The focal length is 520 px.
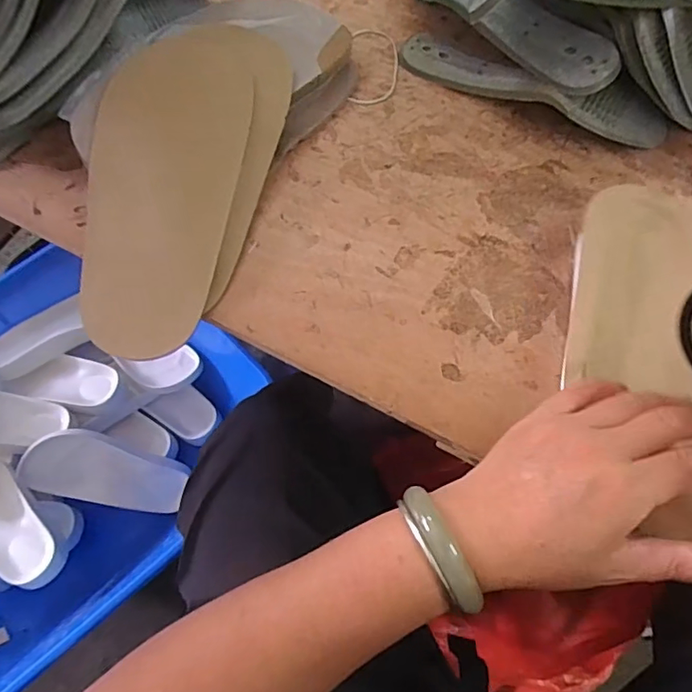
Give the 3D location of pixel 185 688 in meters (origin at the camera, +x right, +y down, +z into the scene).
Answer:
(-0.079, 0.168, 0.255)

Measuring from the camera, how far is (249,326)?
0.37 m

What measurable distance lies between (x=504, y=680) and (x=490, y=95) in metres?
0.76

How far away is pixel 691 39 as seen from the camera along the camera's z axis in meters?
0.38

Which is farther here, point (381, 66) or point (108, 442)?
point (108, 442)

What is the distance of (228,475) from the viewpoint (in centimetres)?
47.0

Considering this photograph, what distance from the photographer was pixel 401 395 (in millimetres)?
353

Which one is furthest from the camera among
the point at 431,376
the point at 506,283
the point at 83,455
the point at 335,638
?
the point at 83,455

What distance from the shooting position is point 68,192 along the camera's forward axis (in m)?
0.42

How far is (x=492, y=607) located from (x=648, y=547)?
24.71 inches

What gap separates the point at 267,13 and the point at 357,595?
455 mm

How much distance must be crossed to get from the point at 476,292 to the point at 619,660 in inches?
30.15

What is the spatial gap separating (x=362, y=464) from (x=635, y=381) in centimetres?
27.9

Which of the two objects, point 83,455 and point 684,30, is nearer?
point 684,30

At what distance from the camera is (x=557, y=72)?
418 mm

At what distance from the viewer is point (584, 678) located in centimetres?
81.7

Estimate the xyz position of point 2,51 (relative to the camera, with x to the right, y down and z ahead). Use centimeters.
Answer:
(-25.8, -22.1, 39.1)

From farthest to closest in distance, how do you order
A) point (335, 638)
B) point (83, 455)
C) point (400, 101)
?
point (83, 455) → point (400, 101) → point (335, 638)

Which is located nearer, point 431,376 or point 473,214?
point 431,376

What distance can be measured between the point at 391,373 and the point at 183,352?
562 mm

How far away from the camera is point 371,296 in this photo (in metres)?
0.39

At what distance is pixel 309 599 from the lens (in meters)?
0.27

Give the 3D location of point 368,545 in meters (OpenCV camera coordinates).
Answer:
(0.012, 0.107, 0.279)
